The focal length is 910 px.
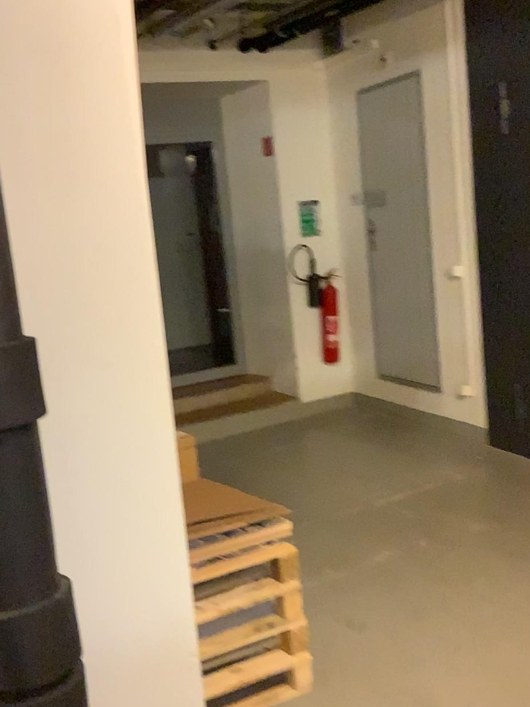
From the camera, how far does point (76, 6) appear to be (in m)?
1.80

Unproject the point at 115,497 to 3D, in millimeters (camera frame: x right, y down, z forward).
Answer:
(-326, 313, 1984)

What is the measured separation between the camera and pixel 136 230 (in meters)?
1.93

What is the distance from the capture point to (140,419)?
1953mm

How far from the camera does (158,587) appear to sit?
2.04 meters

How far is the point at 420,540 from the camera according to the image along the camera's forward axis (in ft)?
14.2

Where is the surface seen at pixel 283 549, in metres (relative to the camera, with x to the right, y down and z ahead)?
(0.06, 0.65, 3.02)

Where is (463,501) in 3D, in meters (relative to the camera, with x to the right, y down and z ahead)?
(1.04, 0.78, 4.81)

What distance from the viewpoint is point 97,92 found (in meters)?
1.83

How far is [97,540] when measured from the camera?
6.56ft

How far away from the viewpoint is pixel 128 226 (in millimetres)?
1909

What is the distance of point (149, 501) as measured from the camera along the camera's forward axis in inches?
78.5

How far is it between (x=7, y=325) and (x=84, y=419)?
0.38m
